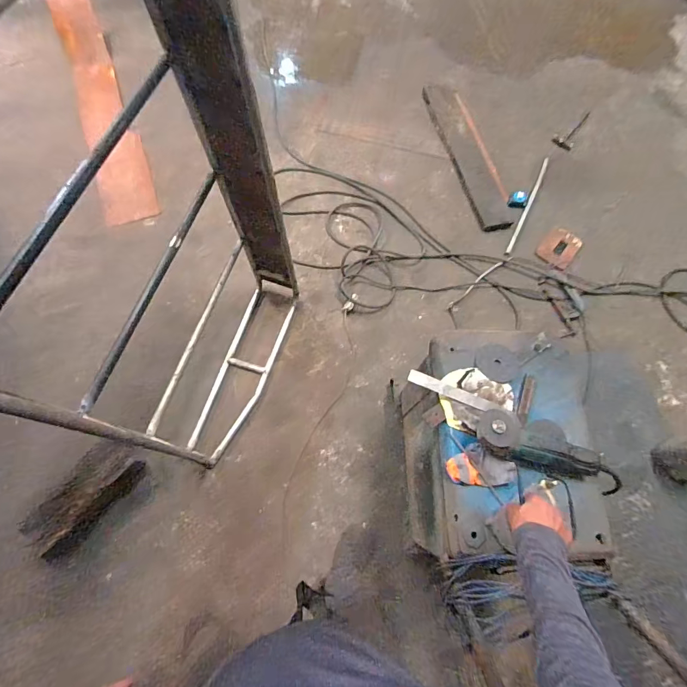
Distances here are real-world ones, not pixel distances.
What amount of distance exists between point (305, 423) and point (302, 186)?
114.2cm

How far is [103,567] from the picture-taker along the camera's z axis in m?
1.350

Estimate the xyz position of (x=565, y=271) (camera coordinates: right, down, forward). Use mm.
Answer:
(1011, -329, 1741)

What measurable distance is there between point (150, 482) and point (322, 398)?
0.713m

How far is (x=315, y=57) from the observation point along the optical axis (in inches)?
88.49

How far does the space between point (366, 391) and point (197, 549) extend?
0.853 m

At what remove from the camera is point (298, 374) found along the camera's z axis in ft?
5.187

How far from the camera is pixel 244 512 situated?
141.9cm

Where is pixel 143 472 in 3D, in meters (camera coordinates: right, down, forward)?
(-0.750, 0.484, 1.436)

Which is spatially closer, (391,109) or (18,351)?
(18,351)

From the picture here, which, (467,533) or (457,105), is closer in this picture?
(467,533)

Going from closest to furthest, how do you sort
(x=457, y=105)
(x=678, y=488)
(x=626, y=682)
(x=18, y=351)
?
(x=626, y=682)
(x=678, y=488)
(x=18, y=351)
(x=457, y=105)

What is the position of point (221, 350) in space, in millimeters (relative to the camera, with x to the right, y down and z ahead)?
(-499, 28, 1562)

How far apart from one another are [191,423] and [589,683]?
133.1cm

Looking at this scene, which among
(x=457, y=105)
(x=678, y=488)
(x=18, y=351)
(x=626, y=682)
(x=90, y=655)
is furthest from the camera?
(x=457, y=105)

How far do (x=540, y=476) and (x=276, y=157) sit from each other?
1795mm

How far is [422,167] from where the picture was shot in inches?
78.34

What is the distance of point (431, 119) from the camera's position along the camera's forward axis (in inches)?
85.28

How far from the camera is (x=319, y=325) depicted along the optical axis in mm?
1657

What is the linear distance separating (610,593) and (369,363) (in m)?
1.013

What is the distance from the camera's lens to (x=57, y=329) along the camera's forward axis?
1791 mm

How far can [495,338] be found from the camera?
97.1 cm

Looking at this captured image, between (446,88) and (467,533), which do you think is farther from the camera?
(446,88)
